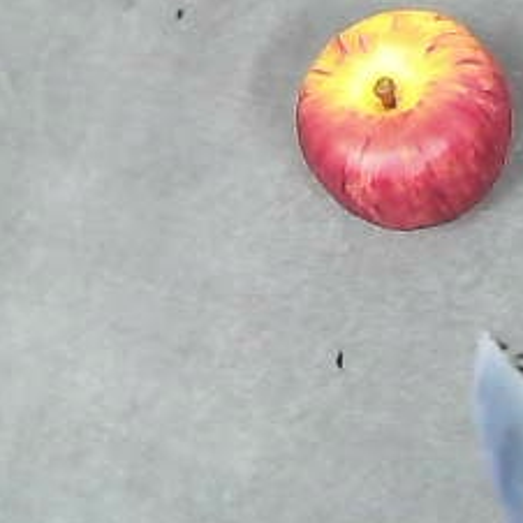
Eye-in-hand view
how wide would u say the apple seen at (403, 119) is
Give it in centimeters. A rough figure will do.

Measured across, the apple seen at (403, 119) comes to 7cm.

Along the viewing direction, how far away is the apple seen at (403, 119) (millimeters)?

The distance from the camera to the apple seen at (403, 119) is 336mm.

